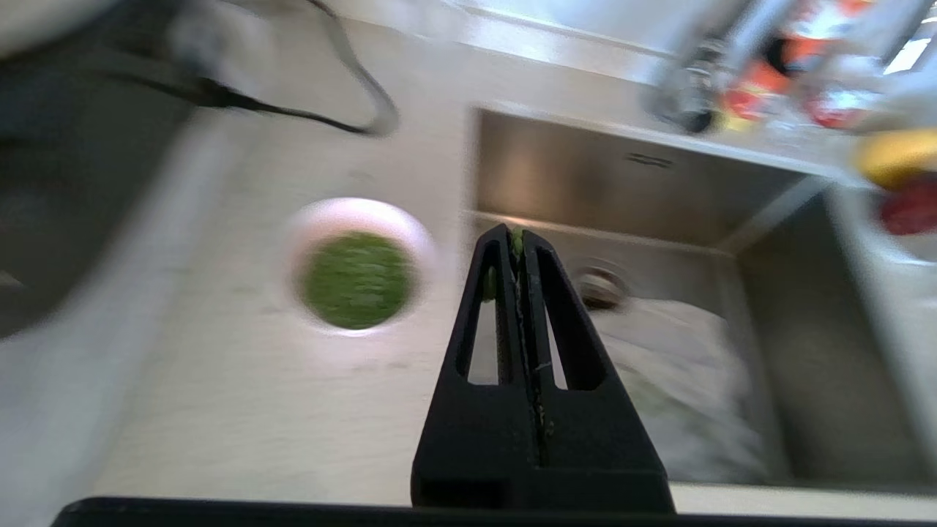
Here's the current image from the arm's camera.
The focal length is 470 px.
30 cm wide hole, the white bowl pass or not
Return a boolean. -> True
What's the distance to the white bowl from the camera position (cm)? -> 43.2 cm.
